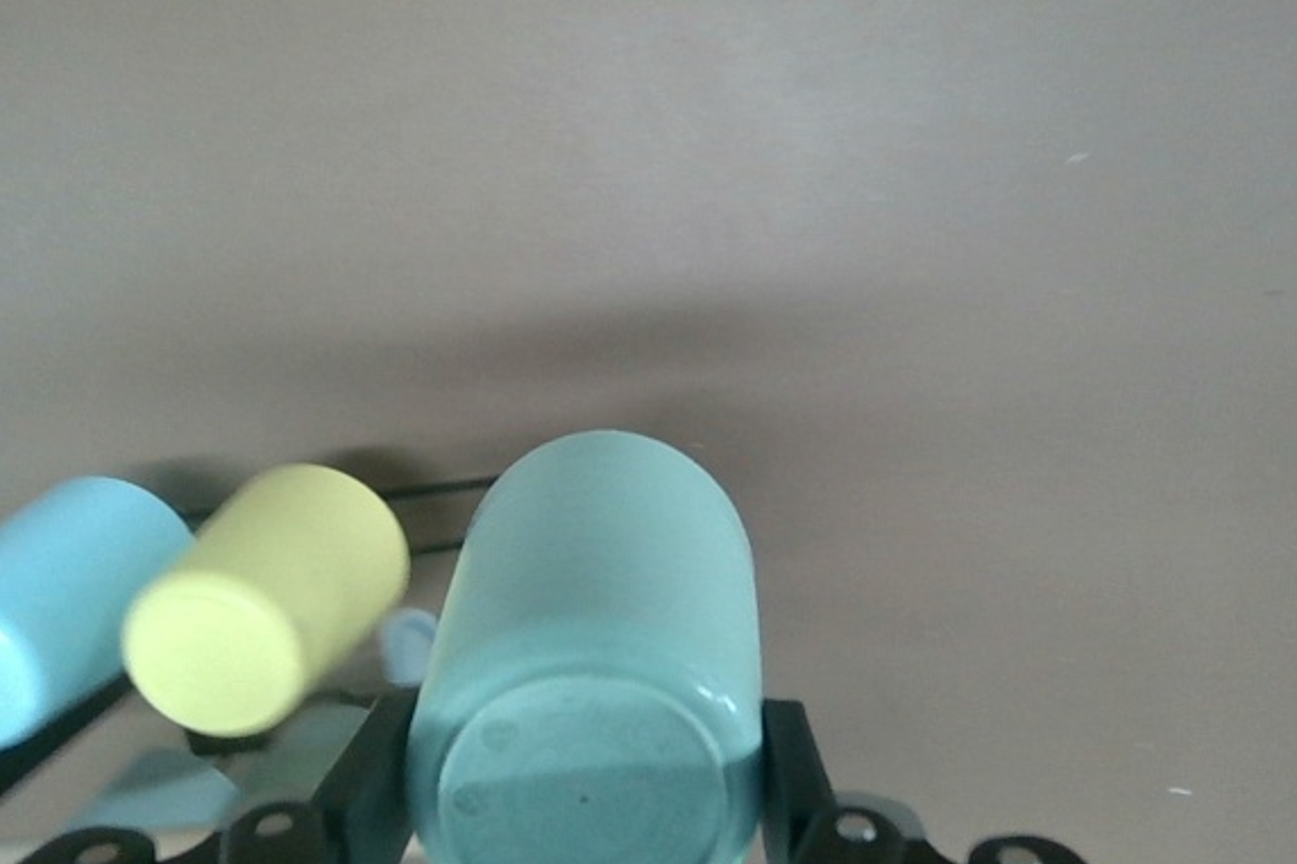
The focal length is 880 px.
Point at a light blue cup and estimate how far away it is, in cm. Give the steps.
Position in the image: (586, 726)
Endpoints: (422, 689), (760, 689)
Size in pixels = 760 - 422 = 338 px
Actual size ≈ 5.6 cm
Distance = focal length · actual size / size in pixels = 880 · 5.6 / 338 = 14.6 cm
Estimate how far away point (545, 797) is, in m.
0.14
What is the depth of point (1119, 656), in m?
0.43
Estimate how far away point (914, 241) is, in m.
0.39
